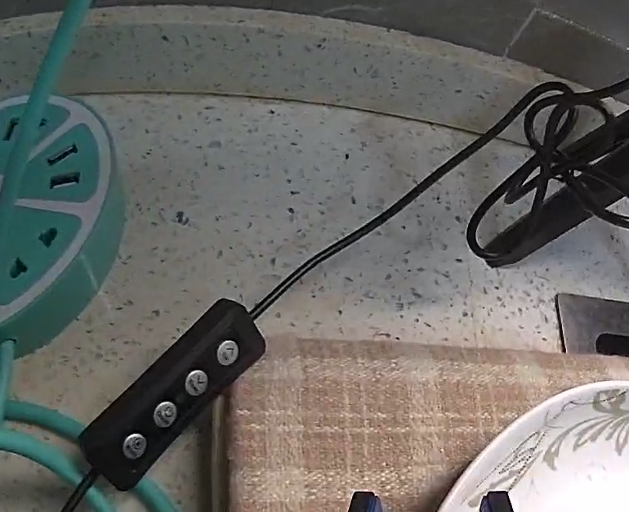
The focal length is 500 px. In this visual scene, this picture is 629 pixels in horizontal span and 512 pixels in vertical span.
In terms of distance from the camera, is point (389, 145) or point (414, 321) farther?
point (389, 145)

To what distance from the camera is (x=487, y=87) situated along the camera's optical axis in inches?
9.52

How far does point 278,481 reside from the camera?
0.137 meters

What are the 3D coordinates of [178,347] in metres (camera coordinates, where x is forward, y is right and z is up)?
(0.154, -0.044, -0.027)

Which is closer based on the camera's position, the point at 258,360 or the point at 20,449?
the point at 20,449

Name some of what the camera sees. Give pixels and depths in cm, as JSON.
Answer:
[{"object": "black four-button controller", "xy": [175, 393], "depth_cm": 14.7}, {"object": "checked cloth", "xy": [342, 422], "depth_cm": 15.2}, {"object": "speckled counter", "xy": [293, 193], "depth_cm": 23.1}, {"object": "round teal power hub", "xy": [24, 217], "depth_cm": 17.4}]

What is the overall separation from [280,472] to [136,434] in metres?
0.046

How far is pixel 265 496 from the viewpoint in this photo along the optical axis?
133 millimetres

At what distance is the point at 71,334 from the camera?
0.185 m

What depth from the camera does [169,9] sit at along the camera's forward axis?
0.215 meters

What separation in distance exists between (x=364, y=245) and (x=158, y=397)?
0.116m

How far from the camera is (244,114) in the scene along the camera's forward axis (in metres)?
0.250

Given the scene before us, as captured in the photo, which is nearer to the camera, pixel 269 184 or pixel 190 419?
pixel 190 419

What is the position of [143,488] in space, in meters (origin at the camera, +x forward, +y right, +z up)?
(0.155, -0.064, -0.076)

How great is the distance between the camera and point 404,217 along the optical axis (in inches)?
9.24

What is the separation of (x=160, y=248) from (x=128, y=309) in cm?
3.0

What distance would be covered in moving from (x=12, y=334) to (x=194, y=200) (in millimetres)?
97

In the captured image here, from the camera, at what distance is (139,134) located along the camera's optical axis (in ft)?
0.773
